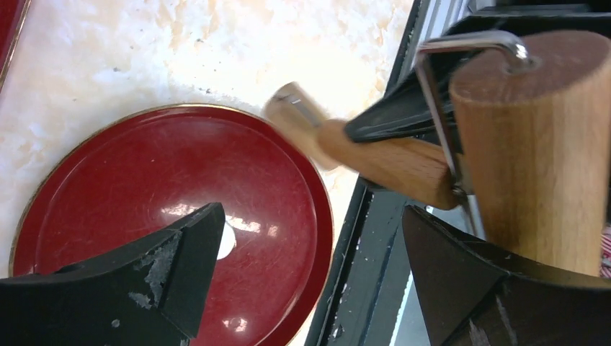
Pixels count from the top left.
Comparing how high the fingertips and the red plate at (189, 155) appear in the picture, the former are lower.
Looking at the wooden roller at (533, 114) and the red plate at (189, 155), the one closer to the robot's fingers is the wooden roller.
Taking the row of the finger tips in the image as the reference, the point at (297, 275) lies below it.
